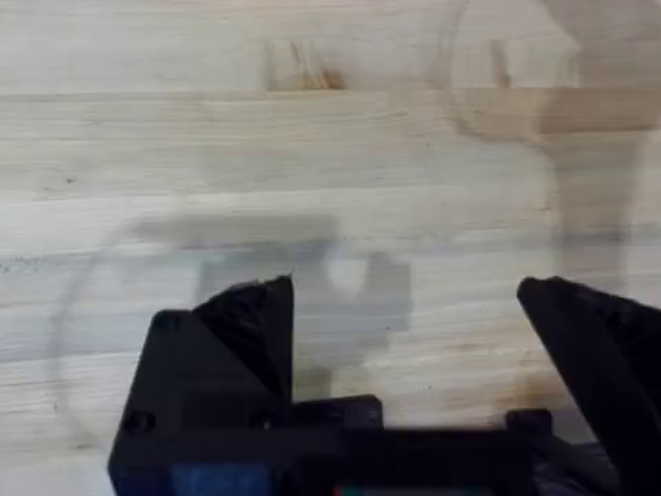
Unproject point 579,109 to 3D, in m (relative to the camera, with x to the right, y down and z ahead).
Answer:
(0.245, -0.137, 0.518)

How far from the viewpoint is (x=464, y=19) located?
1.616 feet

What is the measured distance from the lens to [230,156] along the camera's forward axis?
0.449 metres

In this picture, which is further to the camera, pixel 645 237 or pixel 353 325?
pixel 645 237

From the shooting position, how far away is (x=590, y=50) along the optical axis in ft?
1.705

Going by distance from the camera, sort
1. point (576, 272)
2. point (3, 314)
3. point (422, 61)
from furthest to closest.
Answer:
point (576, 272) > point (422, 61) > point (3, 314)

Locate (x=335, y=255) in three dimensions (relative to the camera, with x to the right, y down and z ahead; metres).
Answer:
(0.004, 0.007, 0.470)

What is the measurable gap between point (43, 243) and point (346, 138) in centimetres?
28.5

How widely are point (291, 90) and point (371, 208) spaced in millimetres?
132

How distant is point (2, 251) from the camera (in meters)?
0.410

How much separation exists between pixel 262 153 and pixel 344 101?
9.2 cm

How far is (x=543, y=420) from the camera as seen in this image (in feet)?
1.657

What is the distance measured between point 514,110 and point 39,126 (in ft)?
1.438

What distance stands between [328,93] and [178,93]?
136 mm

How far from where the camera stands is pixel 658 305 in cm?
53.7

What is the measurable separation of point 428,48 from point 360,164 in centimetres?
12.9

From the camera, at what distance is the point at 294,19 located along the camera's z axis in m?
0.460

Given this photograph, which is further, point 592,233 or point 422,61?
point 592,233

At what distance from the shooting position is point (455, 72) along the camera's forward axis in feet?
1.612

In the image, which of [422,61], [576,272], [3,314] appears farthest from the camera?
[576,272]

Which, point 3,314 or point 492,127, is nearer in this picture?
point 3,314

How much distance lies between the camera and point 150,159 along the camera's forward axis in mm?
435

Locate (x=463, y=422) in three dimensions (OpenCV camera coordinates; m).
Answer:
(0.128, 0.169, 0.497)
